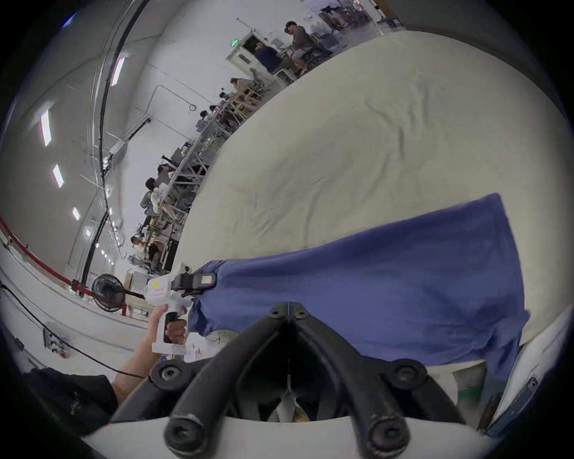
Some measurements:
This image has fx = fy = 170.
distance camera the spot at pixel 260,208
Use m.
0.445 meters
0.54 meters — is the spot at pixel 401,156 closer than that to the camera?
Yep
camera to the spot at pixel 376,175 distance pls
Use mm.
247 millimeters
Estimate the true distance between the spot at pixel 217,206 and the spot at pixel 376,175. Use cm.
65.0 centimeters
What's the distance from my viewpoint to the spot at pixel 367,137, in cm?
28.7 centimeters
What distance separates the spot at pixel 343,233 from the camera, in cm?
25.3 centimeters
